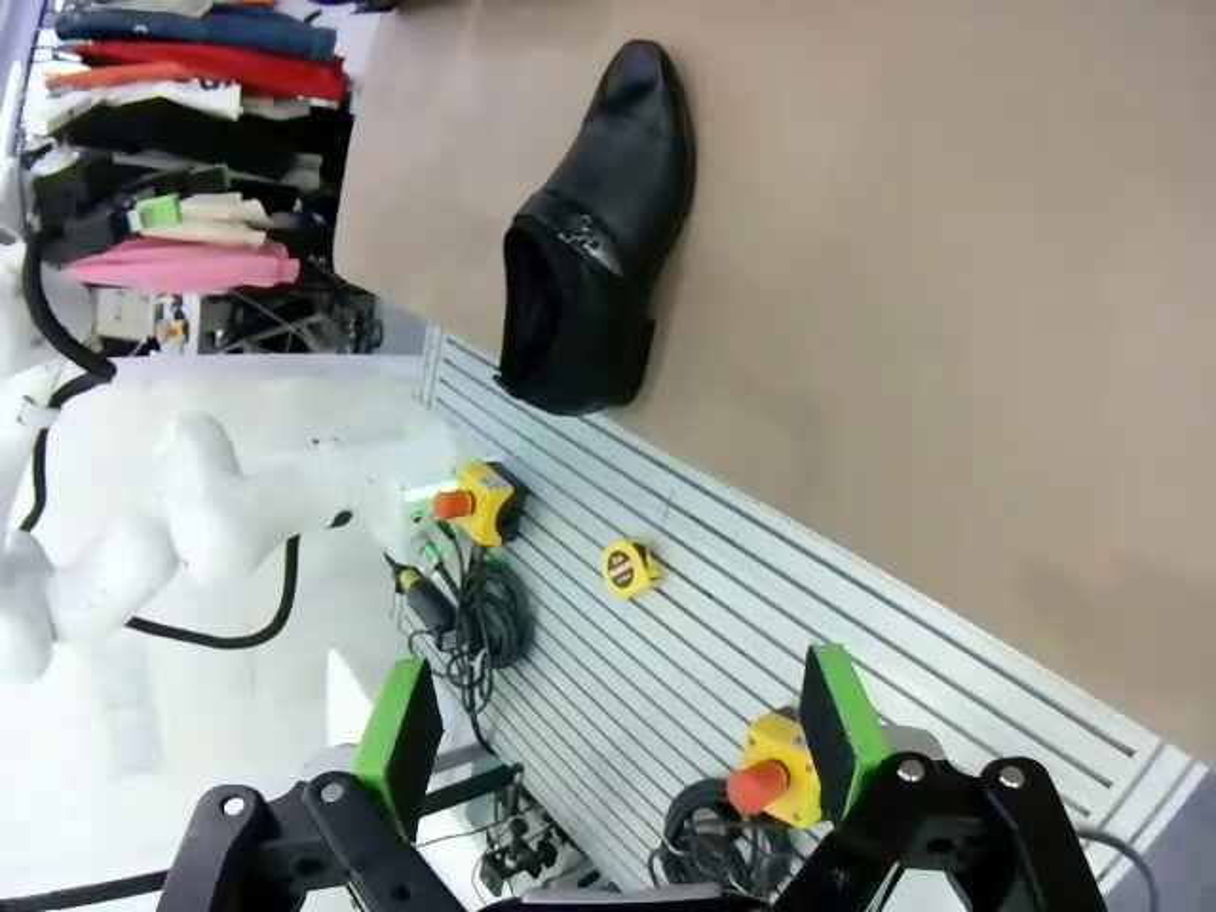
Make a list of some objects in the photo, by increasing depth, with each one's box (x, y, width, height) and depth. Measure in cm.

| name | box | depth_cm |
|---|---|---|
| black leather shoe | [498, 40, 197, 374] | 42.3 |
| yellow tape measure | [602, 540, 59, 58] | 69.6 |
| blue garment | [55, 4, 281, 59] | 121.7 |
| white garment | [42, 80, 199, 53] | 127.2 |
| red garment | [72, 40, 276, 63] | 133.9 |
| pink garment | [65, 238, 235, 56] | 139.1 |
| black garment | [55, 99, 241, 80] | 145.1 |
| white garment | [180, 192, 92, 36] | 147.3 |
| white garment | [141, 218, 127, 29] | 150.3 |

